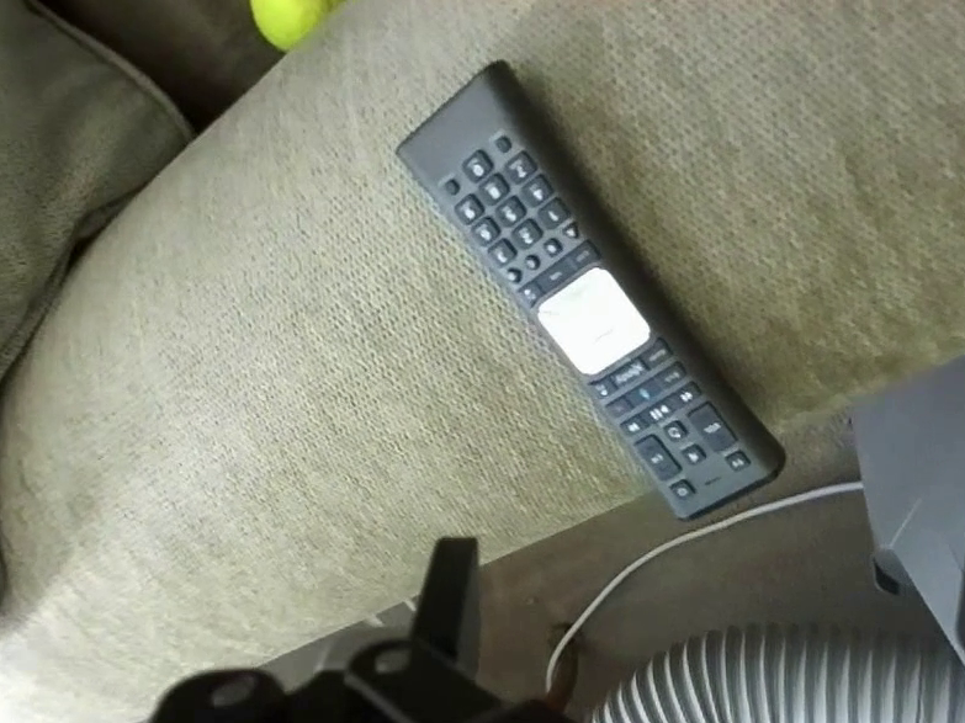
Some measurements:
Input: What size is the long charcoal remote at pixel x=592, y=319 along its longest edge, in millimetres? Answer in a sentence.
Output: The true length of the long charcoal remote at pixel x=592, y=319, not its pixel size, is 182 millimetres.
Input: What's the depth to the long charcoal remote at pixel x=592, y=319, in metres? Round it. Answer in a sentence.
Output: Along the camera's viewing axis, the long charcoal remote at pixel x=592, y=319 is 0.34 metres out.
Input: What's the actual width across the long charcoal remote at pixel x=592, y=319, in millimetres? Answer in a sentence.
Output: A grasp on the long charcoal remote at pixel x=592, y=319 requires a jaw opening of about 43 millimetres.
